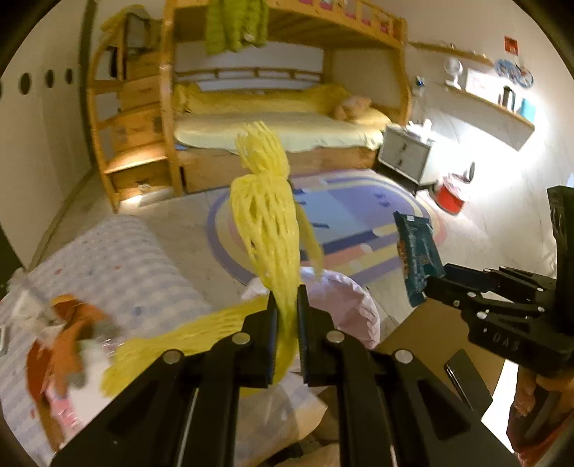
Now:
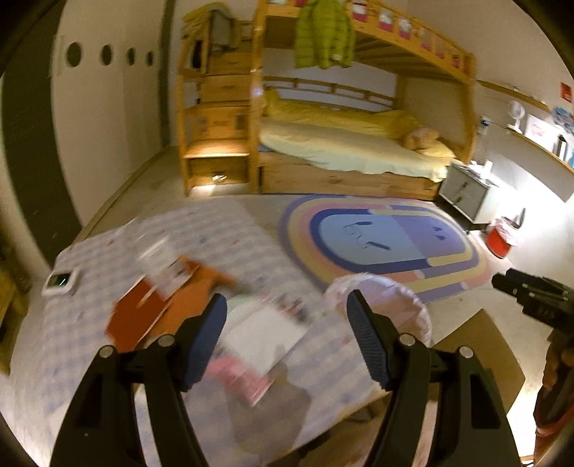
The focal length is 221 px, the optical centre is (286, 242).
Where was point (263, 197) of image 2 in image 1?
[189, 197]
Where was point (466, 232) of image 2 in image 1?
[413, 194]
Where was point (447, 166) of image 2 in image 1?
[383, 131]
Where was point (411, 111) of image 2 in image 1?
[341, 83]
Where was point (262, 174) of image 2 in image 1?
[184, 174]
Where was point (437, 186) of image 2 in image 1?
[374, 153]
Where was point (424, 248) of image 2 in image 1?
[368, 219]
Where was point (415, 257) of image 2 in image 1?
[359, 230]
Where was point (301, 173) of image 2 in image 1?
[225, 164]
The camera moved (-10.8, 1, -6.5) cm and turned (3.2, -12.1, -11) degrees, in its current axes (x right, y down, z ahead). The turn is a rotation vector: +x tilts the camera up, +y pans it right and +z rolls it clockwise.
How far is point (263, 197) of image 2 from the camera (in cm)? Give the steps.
In image 1: (189, 197)
Lens distortion: too large to triangulate
Estimated depth ≈ 136.7 cm
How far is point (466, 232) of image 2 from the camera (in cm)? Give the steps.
In image 1: (413, 194)
Lens distortion: too large to triangulate
Estimated depth ≈ 129.0 cm
